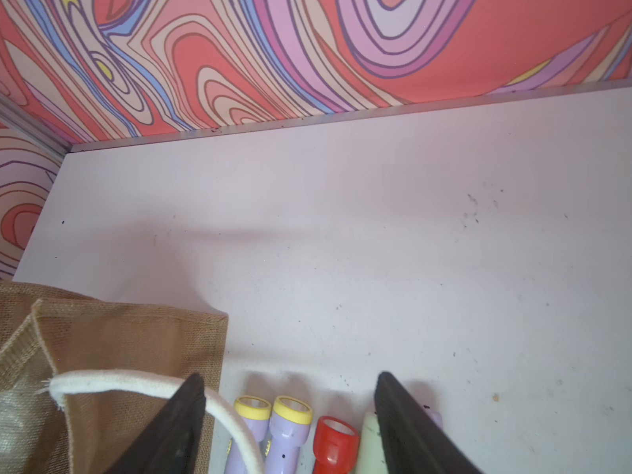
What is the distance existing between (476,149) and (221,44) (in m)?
0.421

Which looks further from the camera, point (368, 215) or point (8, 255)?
point (8, 255)

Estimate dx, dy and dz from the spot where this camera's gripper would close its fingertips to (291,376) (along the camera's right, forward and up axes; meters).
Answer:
(-0.024, 0.243, -0.116)

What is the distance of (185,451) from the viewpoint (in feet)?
0.250

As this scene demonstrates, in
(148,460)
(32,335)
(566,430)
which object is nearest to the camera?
(148,460)

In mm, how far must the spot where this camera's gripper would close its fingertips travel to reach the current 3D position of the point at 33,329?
210

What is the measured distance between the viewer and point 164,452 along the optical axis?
0.062 metres

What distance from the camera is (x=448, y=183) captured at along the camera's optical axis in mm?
416

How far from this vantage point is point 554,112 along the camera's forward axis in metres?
0.447

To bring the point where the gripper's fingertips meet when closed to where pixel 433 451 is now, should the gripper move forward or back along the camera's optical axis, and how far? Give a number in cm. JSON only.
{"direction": "back", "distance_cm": 3.0}

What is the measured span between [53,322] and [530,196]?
539mm

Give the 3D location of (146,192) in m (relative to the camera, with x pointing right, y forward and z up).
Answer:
(-0.332, 0.488, 0.080)

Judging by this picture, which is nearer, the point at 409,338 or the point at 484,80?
the point at 409,338

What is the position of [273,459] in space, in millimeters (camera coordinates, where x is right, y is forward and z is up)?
(-46, 278, -220)

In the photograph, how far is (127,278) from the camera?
1.384 feet

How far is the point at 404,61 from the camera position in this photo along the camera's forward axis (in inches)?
16.70

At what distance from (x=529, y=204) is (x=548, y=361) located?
0.606 feet

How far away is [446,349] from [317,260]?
7.43 inches

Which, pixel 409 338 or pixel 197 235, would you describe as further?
pixel 197 235

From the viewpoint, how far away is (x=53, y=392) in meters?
0.162

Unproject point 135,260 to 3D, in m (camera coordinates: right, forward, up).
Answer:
(-0.316, 0.433, -0.038)

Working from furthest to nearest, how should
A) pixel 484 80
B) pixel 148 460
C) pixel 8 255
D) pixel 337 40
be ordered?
1. pixel 8 255
2. pixel 484 80
3. pixel 337 40
4. pixel 148 460

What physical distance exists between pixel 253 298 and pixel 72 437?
237mm

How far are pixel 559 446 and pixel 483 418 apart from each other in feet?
0.215

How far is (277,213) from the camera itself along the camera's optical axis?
1.420ft

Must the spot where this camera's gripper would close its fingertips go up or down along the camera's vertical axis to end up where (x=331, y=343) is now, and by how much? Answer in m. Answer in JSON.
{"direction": "down", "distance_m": 0.078}

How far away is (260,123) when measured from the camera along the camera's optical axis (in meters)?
0.516
